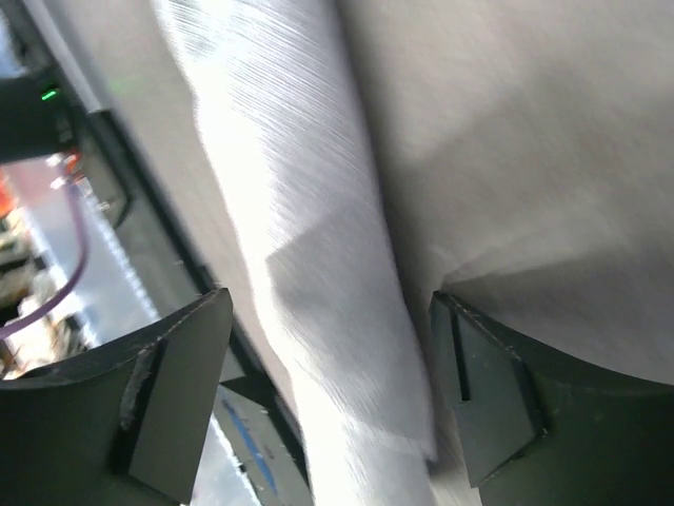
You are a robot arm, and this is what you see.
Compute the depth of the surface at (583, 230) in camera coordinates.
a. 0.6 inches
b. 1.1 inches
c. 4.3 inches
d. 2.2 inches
c
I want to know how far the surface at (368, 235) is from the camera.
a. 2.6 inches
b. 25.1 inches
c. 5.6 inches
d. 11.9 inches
c
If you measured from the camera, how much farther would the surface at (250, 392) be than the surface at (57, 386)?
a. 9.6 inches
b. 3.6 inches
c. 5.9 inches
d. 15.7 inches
a
